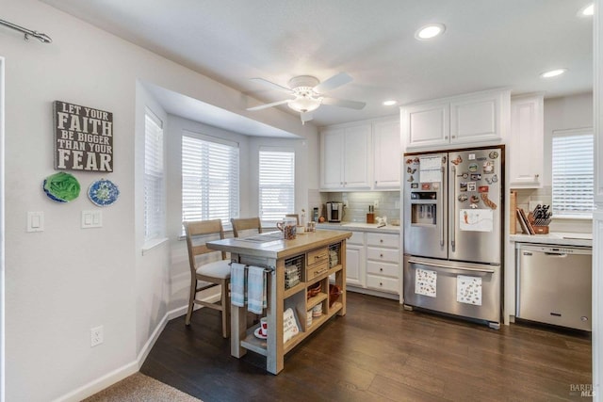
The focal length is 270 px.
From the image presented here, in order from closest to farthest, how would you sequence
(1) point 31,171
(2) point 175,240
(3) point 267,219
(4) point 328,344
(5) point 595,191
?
(5) point 595,191
(1) point 31,171
(4) point 328,344
(2) point 175,240
(3) point 267,219

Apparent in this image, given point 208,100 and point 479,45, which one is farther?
point 208,100

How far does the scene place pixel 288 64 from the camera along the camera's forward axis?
92.7 inches

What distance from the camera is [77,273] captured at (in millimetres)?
1803

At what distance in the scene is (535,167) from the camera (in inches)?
118

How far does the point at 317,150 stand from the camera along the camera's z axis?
4461 millimetres

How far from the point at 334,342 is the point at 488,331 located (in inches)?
62.7

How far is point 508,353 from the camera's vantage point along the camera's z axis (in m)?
2.35

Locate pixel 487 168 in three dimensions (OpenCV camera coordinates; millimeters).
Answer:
(1939, -334, 2854)

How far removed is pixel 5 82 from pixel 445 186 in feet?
11.9

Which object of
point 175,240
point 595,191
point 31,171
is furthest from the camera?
point 175,240

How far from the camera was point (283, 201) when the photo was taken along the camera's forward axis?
4.23 metres

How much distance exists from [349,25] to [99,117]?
1801 millimetres

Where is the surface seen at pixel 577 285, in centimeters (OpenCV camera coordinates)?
(262, 80, 260)

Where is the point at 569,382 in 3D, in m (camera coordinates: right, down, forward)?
(1.92, 1.30, 1.96)

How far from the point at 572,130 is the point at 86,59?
470cm

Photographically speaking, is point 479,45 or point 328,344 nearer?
point 479,45

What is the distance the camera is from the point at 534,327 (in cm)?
282

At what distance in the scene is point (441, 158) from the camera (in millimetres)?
3104

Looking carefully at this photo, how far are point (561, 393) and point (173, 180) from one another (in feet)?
12.3

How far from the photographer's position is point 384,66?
241 centimetres

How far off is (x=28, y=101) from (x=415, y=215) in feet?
11.5
